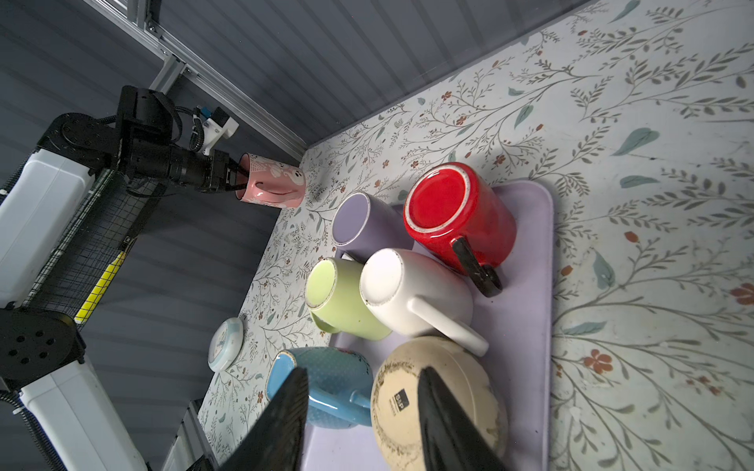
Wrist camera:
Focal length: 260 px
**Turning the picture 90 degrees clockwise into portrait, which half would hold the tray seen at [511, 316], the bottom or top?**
bottom

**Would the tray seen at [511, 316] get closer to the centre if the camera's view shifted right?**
yes

